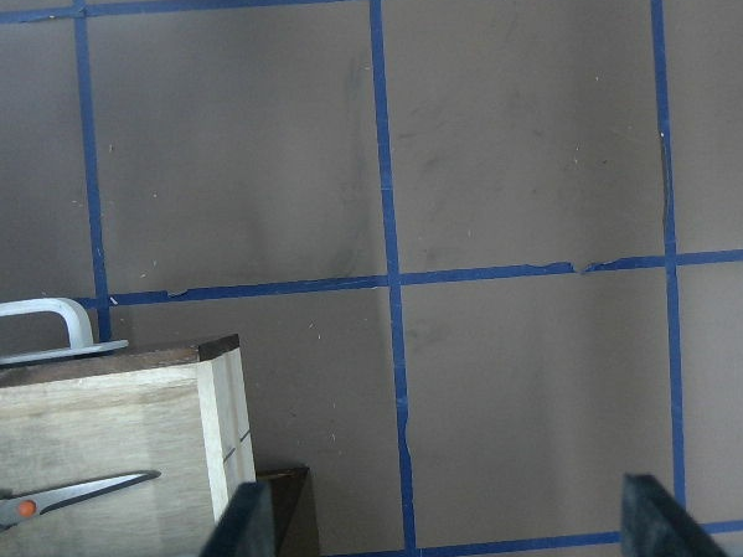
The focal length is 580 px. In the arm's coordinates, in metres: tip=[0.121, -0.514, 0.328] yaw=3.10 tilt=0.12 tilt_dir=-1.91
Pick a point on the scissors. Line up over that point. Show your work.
Scissors: at (29, 505)
Where the gripper would land: (403, 355)
Offset right in the image ≈ -0.241 m
Offset up in the image ≈ -0.074 m
Image right, in the arm's axes = (cos(yaw), sin(yaw)) = (cos(3.10), sin(3.10)) = (-0.999, 0.042)
Image up, in the arm's axes = (-sin(yaw), cos(yaw)) = (-0.042, -0.999)
Move = offset right × image right + offset up × image up = -0.241 × (-0.999, 0.042) + (-0.074) × (-0.042, -0.999) = (0.244, 0.064) m
Goal = tip + move = (0.121, -0.514) + (0.244, 0.064) = (0.365, -0.450) m
Length of the move = √(0.244² + 0.064²) = 0.252 m
Already lined up (within 0.02 m)? 0.252 ≥ 0.02, so no
